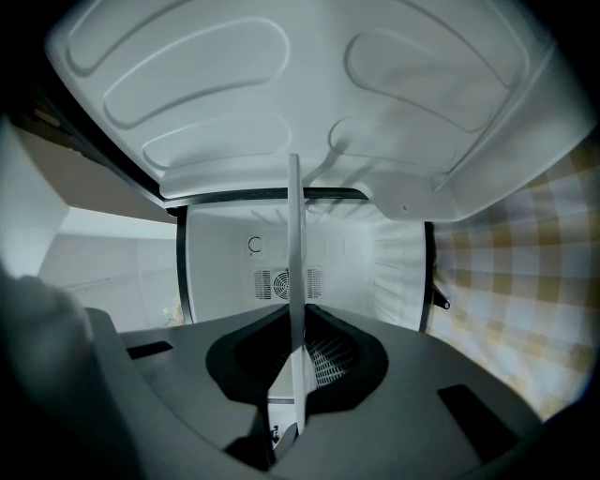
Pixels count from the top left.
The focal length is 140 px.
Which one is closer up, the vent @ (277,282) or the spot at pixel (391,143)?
The spot at pixel (391,143) is closer.
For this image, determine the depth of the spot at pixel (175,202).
Roughly 5.8 inches.
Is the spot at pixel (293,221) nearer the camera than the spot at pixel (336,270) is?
Yes.
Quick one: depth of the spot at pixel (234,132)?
Looks like 3.4 inches.
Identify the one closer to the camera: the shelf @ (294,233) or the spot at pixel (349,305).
That would be the shelf @ (294,233).
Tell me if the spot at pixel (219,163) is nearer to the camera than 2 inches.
No.
